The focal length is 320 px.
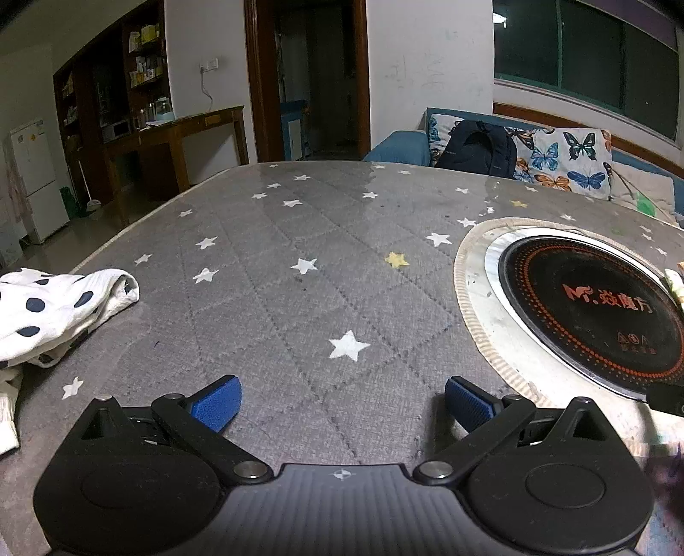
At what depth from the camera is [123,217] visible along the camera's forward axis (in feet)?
6.031

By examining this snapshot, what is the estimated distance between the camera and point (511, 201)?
0.380 metres

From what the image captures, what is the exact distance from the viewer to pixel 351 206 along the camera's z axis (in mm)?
367

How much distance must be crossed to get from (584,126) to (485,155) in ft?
4.662

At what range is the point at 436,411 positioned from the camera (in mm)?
149

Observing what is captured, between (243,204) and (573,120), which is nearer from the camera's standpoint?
(243,204)

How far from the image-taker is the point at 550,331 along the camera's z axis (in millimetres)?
191

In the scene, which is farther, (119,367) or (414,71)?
(414,71)

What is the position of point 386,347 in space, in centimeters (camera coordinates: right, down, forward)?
(2.6, 2.7, 18.7)

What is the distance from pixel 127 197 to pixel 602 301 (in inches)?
150.88

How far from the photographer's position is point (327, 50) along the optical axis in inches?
118.15

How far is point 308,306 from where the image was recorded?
0.726 feet

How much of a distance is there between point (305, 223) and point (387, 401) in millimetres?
232

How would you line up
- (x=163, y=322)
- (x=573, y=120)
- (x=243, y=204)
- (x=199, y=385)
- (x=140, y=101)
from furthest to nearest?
(x=140, y=101) > (x=573, y=120) > (x=243, y=204) > (x=163, y=322) > (x=199, y=385)

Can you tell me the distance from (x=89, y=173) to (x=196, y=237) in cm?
378.8

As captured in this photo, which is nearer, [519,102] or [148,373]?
[148,373]

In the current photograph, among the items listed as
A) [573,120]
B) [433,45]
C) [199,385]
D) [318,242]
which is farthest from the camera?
[573,120]

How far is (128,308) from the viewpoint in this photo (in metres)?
0.230

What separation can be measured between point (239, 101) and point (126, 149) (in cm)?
89.4

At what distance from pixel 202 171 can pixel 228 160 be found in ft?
0.958

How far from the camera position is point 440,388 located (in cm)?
16.1

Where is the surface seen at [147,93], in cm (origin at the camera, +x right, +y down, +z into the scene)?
(-183.5, -196.6, 208.5)

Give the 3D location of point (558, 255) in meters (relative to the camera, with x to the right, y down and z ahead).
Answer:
(0.222, -0.048, 0.272)
